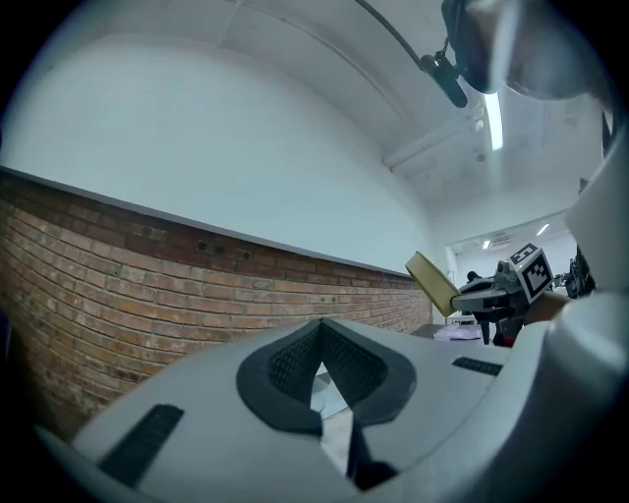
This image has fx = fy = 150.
depth of the point at x=433, y=257
Roughly is fine. 241cm.
What is the distance between the camera and the container located at x=432, y=284? Roughly is fine. 25cm.
In terms of distance from the camera, by what margin does the point at x=392, y=173 exceed the point at x=264, y=279? Roughly is fine. 114cm.
Of the point at x=420, y=306 and the point at x=372, y=314, which is a longer way from the camera? The point at x=420, y=306.
What's the z-distance of the point at x=363, y=204 from the camera? Roughly is fine. 109cm.
What is the distance between the camera and the point at x=386, y=261? Roughly is fine. 113cm.
